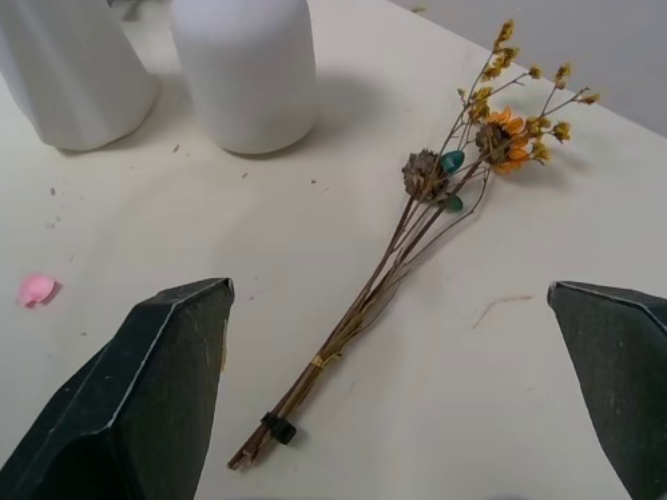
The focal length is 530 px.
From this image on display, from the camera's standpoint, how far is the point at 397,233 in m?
0.276

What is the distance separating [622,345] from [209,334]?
0.219 ft

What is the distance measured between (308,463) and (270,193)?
0.486 ft

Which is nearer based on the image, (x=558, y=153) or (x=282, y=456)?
(x=282, y=456)

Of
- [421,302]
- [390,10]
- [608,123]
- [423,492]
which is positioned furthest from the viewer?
[390,10]

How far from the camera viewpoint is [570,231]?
0.903 feet

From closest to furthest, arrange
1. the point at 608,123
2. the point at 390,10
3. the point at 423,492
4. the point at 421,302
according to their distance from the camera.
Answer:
1. the point at 423,492
2. the point at 421,302
3. the point at 608,123
4. the point at 390,10

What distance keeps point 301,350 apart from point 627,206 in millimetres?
194

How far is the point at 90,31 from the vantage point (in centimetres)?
28.2

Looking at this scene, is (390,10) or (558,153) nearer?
(558,153)

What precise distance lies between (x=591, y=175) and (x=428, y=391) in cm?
16.3

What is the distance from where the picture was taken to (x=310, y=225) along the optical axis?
285 mm

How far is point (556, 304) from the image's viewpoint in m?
0.102

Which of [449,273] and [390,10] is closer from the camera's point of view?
[449,273]

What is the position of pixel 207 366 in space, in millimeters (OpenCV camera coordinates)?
(-21, 20, 91)

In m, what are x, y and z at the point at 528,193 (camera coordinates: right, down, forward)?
(0.109, -0.032, 0.291)

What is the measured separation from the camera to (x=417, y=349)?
0.241 meters

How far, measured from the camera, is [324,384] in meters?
0.233

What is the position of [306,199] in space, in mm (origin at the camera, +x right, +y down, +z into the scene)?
(-15, -28, 296)

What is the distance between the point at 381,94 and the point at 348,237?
0.119 metres

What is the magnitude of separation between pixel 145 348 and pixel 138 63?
0.965ft

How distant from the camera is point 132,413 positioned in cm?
6.2

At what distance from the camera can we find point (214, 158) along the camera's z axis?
1.042 ft
